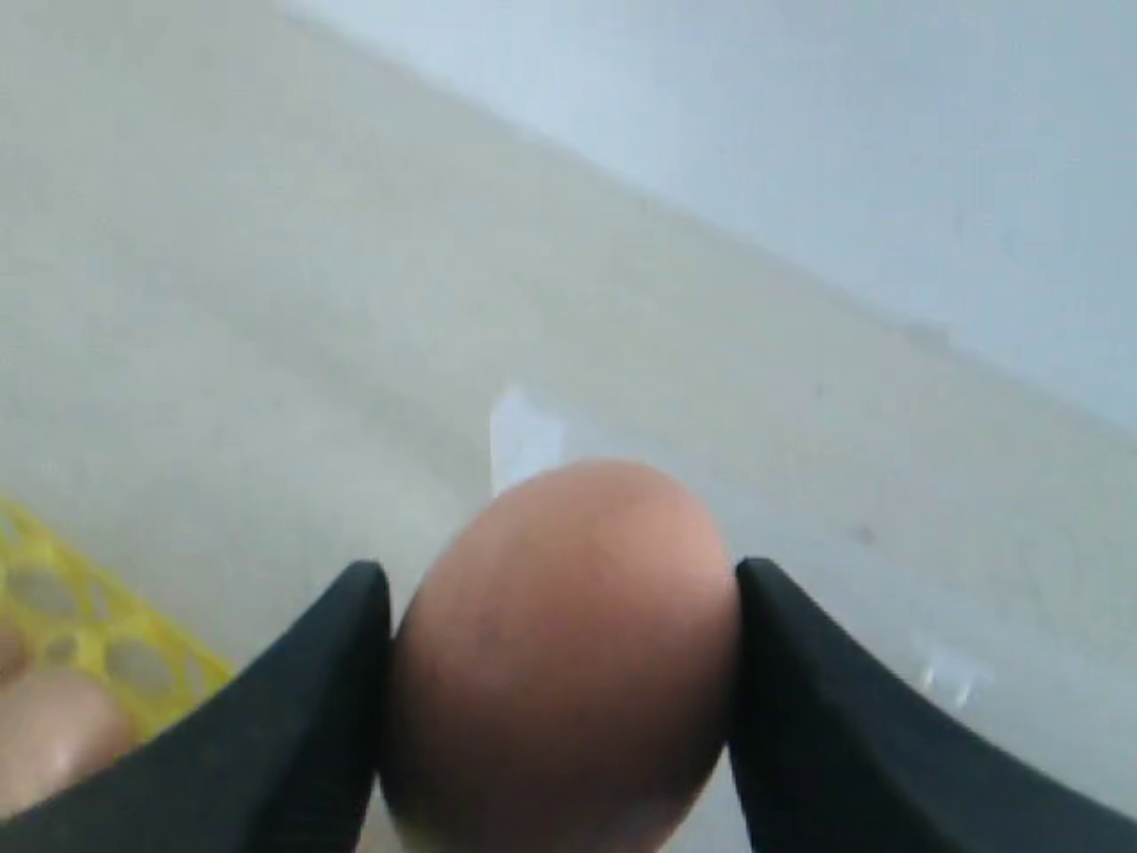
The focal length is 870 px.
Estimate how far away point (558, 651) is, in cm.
9.3
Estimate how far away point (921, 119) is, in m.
0.374
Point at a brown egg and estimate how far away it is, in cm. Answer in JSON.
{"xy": [565, 656], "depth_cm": 9.2}
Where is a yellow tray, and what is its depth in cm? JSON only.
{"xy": [80, 621], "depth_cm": 29.6}
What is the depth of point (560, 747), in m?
0.090
